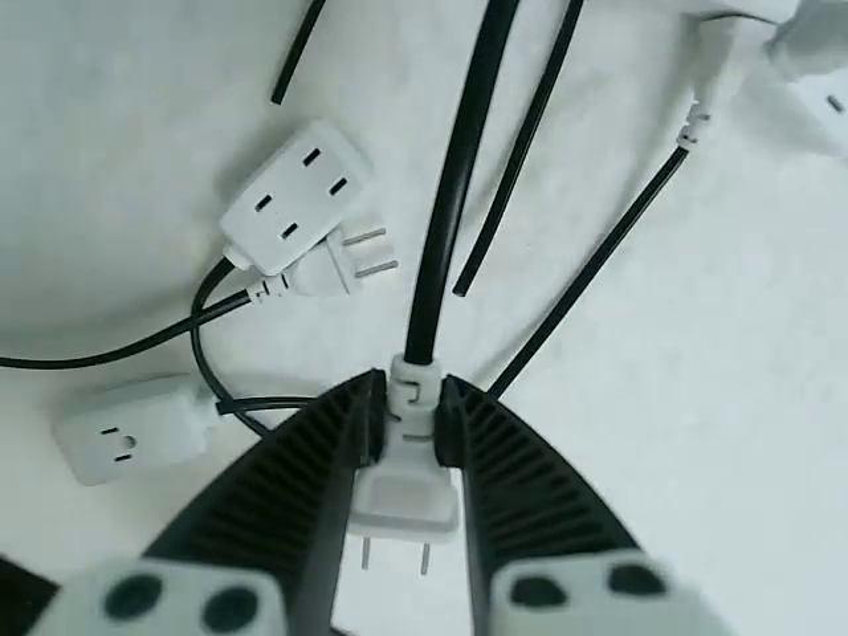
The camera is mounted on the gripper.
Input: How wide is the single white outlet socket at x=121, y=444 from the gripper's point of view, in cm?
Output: I'd say 3 centimetres.
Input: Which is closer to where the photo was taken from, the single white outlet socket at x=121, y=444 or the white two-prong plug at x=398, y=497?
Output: The white two-prong plug is closer to the camera.
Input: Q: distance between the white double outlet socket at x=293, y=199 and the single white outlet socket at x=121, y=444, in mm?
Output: They're about 111 millimetres apart.
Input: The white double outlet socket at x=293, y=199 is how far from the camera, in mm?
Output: 187 millimetres.
